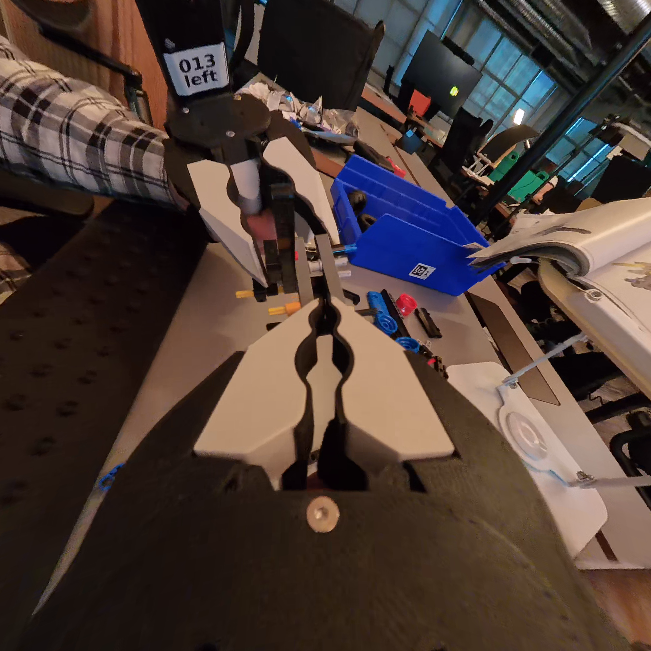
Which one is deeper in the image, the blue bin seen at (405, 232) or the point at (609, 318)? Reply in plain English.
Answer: The blue bin seen at (405, 232) is the more distant one.
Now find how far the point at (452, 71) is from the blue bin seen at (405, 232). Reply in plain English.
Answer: Around 636.4 cm, point to point.
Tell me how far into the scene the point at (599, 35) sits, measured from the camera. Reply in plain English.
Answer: Depth: 402.4 cm.
